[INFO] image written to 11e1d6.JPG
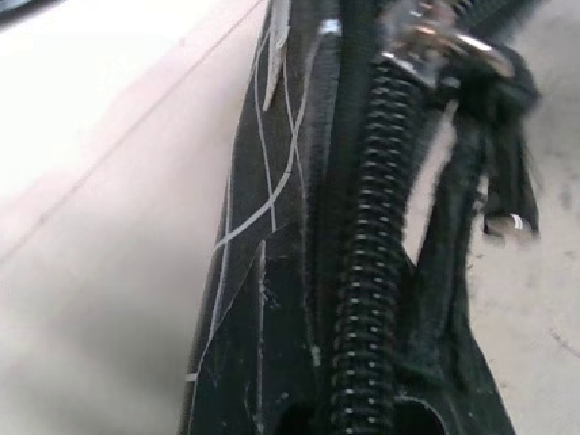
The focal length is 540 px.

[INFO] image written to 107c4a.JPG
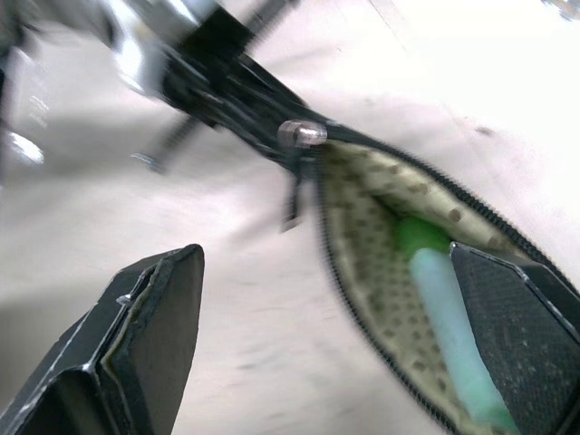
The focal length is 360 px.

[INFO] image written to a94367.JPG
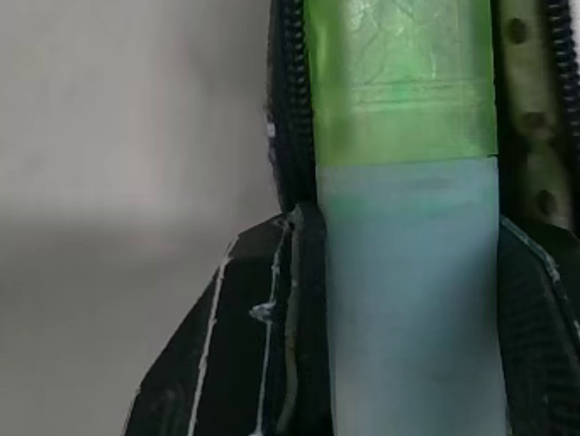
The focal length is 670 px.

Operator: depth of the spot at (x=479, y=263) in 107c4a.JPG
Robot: Approximately 3.4 inches
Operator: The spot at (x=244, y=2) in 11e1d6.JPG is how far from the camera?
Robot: Approximately 10.0 inches
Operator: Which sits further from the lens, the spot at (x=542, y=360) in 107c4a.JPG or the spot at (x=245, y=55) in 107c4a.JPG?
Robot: The spot at (x=245, y=55) in 107c4a.JPG
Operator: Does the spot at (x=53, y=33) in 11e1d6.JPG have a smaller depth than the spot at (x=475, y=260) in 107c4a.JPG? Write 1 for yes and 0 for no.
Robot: 0
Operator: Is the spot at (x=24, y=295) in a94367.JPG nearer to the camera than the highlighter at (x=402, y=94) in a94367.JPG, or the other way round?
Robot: The highlighter at (x=402, y=94) in a94367.JPG
